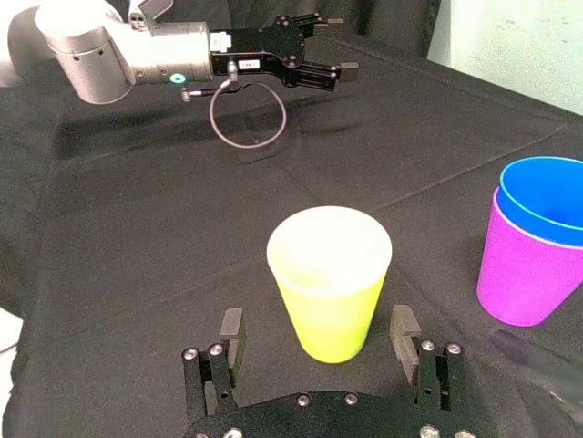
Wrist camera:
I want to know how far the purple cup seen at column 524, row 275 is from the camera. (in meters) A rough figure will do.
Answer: 0.20 meters
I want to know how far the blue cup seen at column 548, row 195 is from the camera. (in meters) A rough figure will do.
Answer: 0.22 meters
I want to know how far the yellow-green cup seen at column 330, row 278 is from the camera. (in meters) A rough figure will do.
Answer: 0.22 meters
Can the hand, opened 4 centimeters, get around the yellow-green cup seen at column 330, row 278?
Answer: No
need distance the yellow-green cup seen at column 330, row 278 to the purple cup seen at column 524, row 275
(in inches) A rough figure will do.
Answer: 4 inches
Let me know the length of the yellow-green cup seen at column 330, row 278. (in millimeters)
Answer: 87 millimeters
